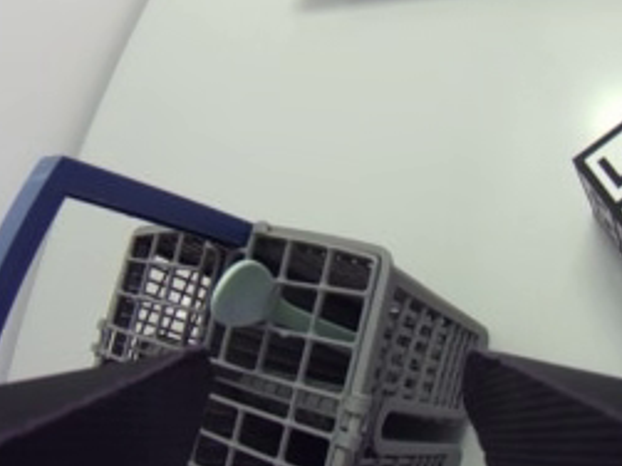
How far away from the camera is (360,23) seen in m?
0.406

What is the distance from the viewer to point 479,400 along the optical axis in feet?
0.320

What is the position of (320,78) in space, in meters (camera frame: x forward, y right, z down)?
(0.409, 0.007, -0.116)

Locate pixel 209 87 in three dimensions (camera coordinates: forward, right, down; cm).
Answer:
(49.1, -9.3, -13.0)

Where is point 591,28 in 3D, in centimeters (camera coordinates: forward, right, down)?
(29.1, 16.7, -12.2)

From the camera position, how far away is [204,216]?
0.198m

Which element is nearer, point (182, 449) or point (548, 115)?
point (182, 449)

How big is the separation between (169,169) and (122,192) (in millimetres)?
320

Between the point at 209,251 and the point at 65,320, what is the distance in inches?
13.64

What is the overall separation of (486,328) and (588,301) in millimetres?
54

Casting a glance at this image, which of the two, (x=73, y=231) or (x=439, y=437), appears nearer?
(x=439, y=437)

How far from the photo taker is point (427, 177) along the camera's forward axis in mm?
326

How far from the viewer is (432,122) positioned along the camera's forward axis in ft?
1.104

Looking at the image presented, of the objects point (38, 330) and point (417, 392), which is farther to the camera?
point (38, 330)

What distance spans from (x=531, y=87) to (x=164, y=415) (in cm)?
28.9

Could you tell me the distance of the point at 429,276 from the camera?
0.996 ft

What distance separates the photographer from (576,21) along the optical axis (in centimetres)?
29.9

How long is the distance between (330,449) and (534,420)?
0.106 metres

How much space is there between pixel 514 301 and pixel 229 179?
0.242m

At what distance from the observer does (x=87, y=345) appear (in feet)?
1.539

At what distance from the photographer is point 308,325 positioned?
7.56 inches

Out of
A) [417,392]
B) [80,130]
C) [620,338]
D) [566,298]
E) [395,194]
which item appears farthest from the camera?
[80,130]

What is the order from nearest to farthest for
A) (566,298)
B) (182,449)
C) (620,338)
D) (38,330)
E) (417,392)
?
(182,449) → (417,392) → (620,338) → (566,298) → (38,330)
